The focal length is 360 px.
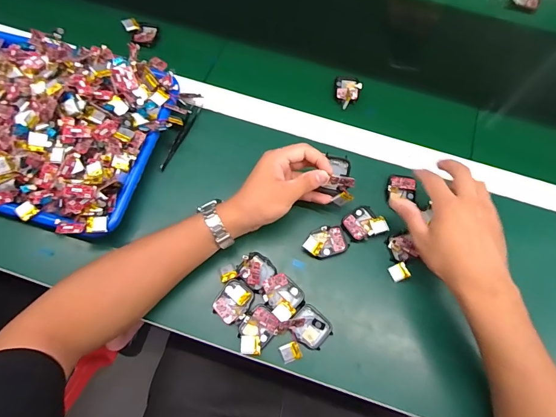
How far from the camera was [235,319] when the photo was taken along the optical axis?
1.334 ft

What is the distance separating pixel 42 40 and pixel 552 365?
26.38 inches

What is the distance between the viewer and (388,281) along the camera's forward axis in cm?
43.3

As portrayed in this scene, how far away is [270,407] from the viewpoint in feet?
1.826

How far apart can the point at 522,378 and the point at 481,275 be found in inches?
3.61

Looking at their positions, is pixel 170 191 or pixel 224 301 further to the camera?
pixel 170 191

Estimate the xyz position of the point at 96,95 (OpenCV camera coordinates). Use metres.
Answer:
(-0.221, -0.138, 0.438)

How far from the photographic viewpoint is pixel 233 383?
1.894 ft

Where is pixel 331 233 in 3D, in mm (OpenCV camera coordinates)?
(68, 31, 446)

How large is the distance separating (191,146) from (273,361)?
0.302 metres

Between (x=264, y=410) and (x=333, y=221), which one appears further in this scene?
(x=264, y=410)

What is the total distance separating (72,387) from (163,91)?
0.792 m

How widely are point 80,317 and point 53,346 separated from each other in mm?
33

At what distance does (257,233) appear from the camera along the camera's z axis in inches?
17.68

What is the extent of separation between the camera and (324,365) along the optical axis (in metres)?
0.401

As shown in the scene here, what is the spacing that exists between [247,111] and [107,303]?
31.9 centimetres

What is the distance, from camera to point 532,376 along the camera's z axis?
1.005ft

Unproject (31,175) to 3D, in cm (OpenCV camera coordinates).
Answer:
(-29.3, -4.0, 42.8)

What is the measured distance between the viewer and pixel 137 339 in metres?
1.048

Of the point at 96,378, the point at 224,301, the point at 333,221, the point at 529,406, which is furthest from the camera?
the point at 96,378

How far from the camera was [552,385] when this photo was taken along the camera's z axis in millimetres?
306

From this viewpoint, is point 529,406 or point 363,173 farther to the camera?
point 363,173

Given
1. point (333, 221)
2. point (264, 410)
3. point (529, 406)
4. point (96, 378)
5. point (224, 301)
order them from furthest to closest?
point (96, 378) > point (264, 410) > point (333, 221) > point (224, 301) > point (529, 406)
